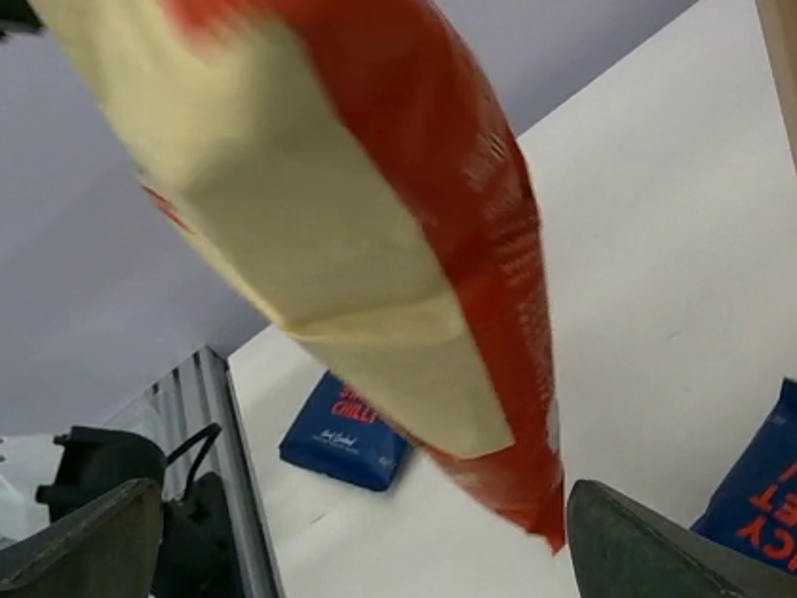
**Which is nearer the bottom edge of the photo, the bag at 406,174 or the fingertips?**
The fingertips.

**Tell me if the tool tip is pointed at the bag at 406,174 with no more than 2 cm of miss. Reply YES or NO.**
NO.

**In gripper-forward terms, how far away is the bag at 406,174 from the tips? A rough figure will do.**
0.04 m.

